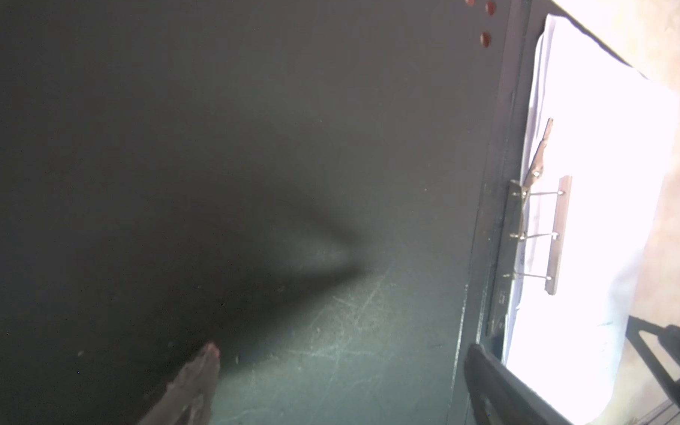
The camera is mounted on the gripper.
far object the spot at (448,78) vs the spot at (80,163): The spot at (448,78).
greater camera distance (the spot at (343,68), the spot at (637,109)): The spot at (637,109).
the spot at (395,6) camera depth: 10cm.
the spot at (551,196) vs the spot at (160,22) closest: The spot at (160,22).
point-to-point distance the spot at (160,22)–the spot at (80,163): 4cm.
